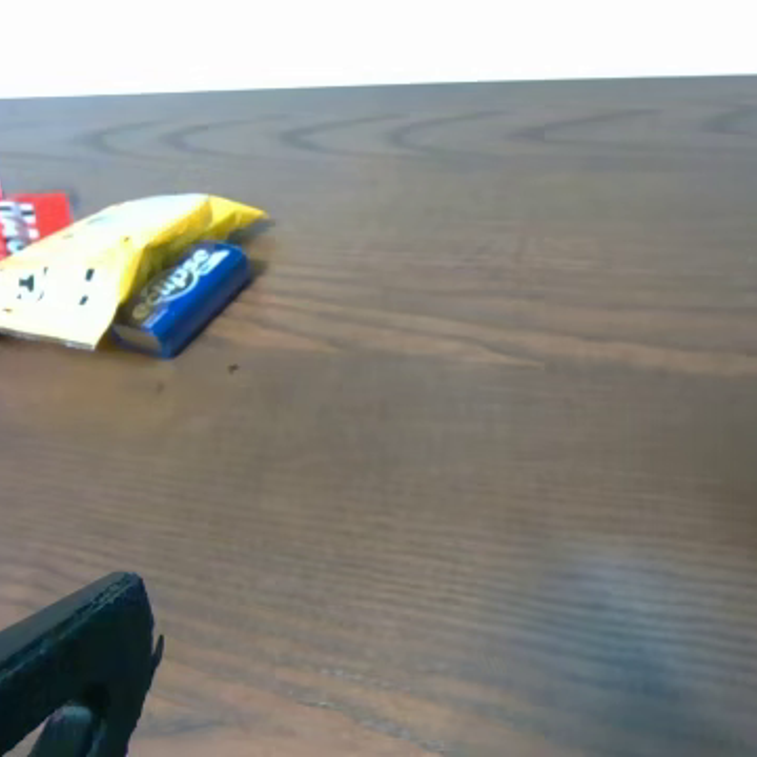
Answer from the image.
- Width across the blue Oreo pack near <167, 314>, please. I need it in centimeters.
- Probably around 3.6 centimeters.
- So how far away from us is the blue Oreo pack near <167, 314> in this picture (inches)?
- Its depth is about 14.1 inches.
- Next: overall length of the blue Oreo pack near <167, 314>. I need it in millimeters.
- It's about 81 millimeters long.
